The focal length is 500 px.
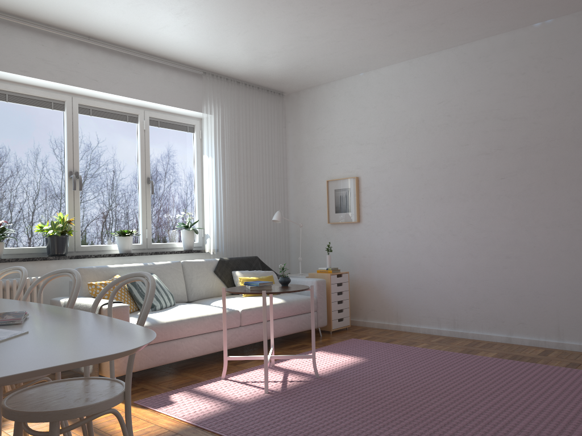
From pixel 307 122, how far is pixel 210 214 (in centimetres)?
181

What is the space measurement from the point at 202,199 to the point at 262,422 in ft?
11.2

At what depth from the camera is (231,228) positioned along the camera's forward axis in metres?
5.73

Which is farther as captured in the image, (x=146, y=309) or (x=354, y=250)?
(x=354, y=250)

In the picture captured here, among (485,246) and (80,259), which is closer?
(80,259)

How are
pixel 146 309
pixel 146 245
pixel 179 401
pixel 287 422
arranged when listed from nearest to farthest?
pixel 146 309 < pixel 287 422 < pixel 179 401 < pixel 146 245

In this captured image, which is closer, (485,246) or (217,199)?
(485,246)

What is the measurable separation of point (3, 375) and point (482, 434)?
232 cm

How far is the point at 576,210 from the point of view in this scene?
432 cm

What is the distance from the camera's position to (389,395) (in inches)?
127

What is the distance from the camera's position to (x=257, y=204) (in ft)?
19.8

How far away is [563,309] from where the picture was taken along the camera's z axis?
14.4 ft

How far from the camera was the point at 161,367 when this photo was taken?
417 centimetres

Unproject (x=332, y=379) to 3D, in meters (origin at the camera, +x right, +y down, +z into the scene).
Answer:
(0.30, 1.10, 3.63)

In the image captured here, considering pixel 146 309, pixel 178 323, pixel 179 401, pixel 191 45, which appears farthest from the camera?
pixel 191 45

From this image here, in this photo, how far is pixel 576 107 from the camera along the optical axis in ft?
14.2

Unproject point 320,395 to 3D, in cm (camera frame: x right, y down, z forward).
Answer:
(19, 110, 327)

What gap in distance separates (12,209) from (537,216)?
15.1ft

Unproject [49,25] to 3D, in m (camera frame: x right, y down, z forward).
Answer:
(-2.06, -1.72, 4.29)

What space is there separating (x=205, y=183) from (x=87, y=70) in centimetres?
160

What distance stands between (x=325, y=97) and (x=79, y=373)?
13.5 ft

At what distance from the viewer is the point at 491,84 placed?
4.80 m

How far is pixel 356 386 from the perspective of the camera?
344 cm
